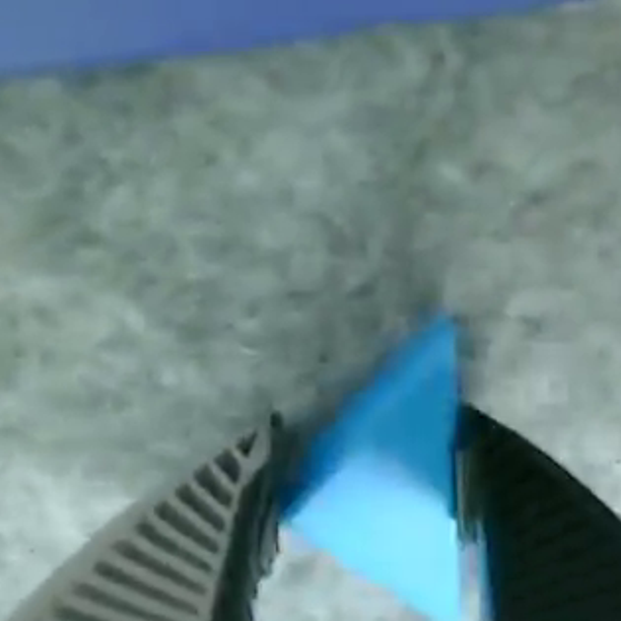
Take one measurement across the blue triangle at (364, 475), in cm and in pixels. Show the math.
Real span ≈ 2.0 cm
Edges: (300, 476), (453, 475)
Span in pixels = √((453 − 300)² + (476 − 475)²) = 153 px
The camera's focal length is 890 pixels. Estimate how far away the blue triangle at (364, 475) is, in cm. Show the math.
Depth = focal length × real span ÷ span in pixels = 890 × 2.0 ÷ 153 = 11.6 cm
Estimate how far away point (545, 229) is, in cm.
11.1
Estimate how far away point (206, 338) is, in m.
0.109
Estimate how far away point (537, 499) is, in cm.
10.0
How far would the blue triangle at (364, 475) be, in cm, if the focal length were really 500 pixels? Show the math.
Depth = focal length × real span ÷ span in pixels = 500 × 2.0 ÷ 153 = 6.5 cm
